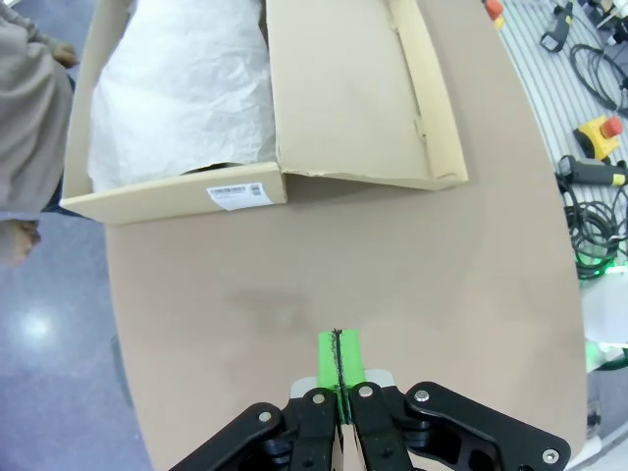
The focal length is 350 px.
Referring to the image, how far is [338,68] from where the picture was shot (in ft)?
1.110

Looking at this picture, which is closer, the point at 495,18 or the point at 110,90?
the point at 110,90

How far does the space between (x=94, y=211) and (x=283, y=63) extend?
23.3 centimetres

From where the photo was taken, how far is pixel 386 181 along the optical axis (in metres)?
0.327

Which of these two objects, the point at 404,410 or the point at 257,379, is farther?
the point at 257,379

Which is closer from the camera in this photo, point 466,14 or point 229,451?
point 229,451

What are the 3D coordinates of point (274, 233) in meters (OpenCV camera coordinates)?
(-0.053, -0.024, 0.390)

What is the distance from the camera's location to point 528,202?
414mm

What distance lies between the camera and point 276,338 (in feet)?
1.242

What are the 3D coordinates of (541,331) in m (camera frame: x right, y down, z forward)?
(0.288, 0.100, 0.397)

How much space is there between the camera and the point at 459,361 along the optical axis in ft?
1.272

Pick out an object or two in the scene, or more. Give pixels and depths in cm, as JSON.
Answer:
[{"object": "small white label", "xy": [237, 194], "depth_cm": 32.7}]

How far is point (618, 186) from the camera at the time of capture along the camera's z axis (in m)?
0.539

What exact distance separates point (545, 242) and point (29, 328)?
69.27 inches

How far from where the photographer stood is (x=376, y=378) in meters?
0.112

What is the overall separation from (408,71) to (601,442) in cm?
175.2

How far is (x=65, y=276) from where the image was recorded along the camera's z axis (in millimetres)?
1180

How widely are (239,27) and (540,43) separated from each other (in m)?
0.683
